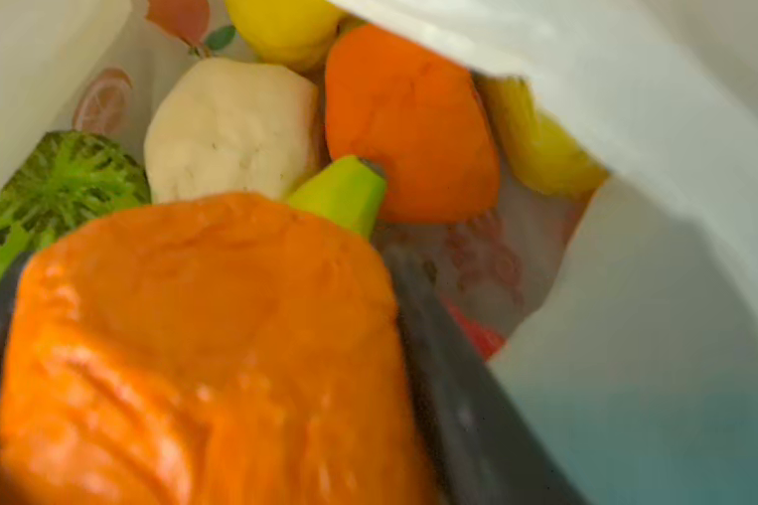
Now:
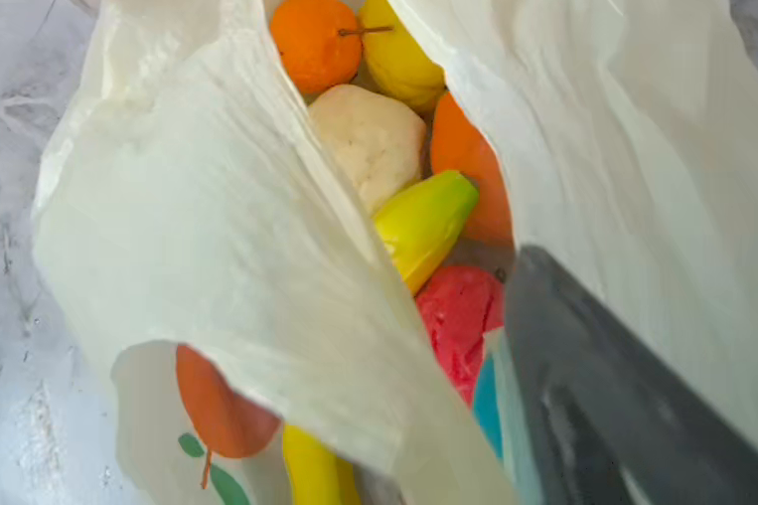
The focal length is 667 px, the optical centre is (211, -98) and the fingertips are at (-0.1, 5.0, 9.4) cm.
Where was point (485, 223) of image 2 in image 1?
[403, 210]
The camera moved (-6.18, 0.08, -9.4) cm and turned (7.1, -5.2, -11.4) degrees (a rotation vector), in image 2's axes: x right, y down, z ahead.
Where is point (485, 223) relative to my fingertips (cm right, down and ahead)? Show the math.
Match in image 1: (403, 210)
Lens distortion: small
With the camera's turn undone = (403, 210) rotated by (-7.1, 5.2, 11.4) degrees = (406, 370)
Shift in y = 370 - 223 = 147 px
Pixels from centre = 370 - (-98) = 468 px
Depth = (focal length × move down - pixels from centre × move ahead) / shift = (667 × 0.08 - 468 × (-9.4)) / 147 = (53.36 - (-4399.2)) / 147 = 4452.56 / 147 = 30.3 cm
Right of the camera ≈ 12.5 cm
Down from the camera ≈ 13.7 cm
From the fingertips = (right, down, depth) - fingertips = (12.5, 13.7, 30.3) - (-0.1, 5.0, 9.4) = (12.6, 8.7, 20.9) cm
Between the fingers? no
